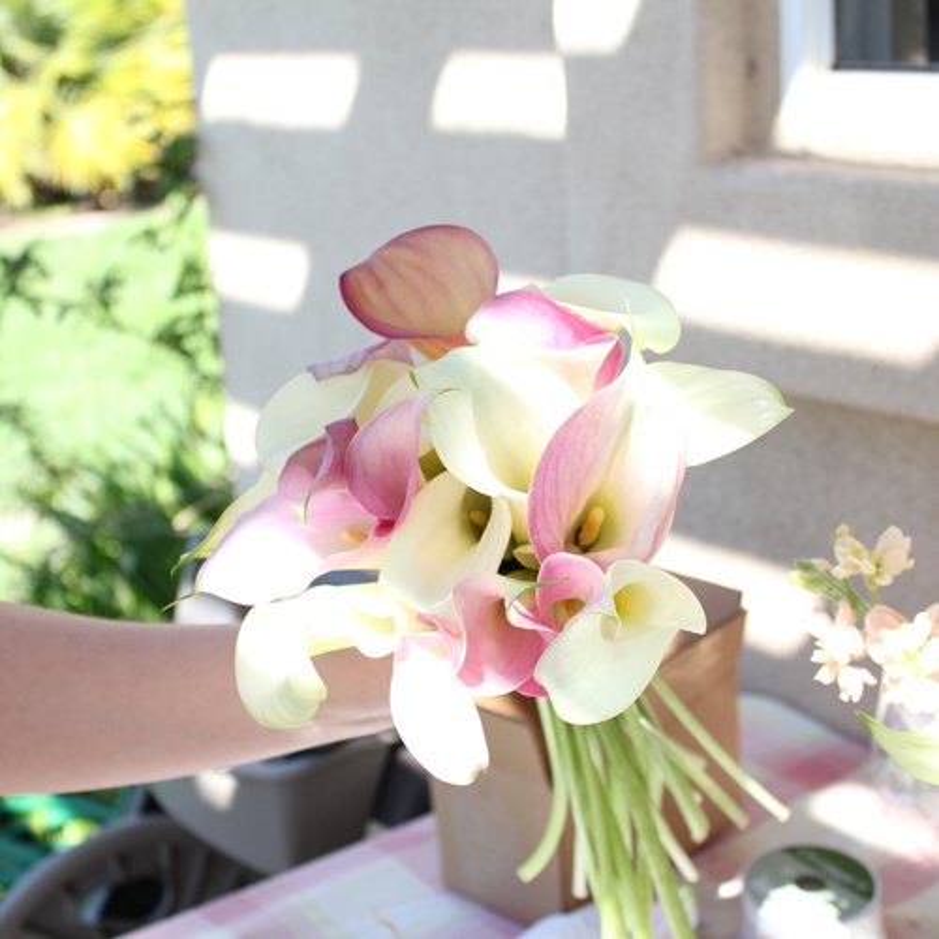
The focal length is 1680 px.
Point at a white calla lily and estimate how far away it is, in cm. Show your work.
Position in the image: (609, 633)
Edges: (556, 710), (656, 568)
Apparent size = sqrt((656 - 556)^2 + (710 - 568)^2) = 174 px
Actual size: about 8.9 cm
Distance = focal length * actual size / apparent size = 1680 * 8.9 / 174 = 85.9 cm
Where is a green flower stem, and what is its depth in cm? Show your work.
Position in the image: (554, 804)
Edges: (532, 879), (547, 701)
Apparent size = sqrt((547 - 532)^2 + (879 - 701)^2) = 179 px
Actual size: about 12.1 cm
Distance = focal length * actual size / apparent size = 1680 * 12.1 / 179 = 113.6 cm
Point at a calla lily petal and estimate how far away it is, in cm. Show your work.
Position in the image: (609, 477)
Edges: (543, 560), (641, 372)
Apparent size = sqrt((641 - 543)^2 + (560 - 372)^2) = 212 px
Actual size: about 11.3 cm
Distance = focal length * actual size / apparent size = 1680 * 11.3 / 212 = 89.5 cm
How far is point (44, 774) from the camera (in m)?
1.255
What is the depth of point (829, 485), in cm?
161.6
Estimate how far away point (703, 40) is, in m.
1.541
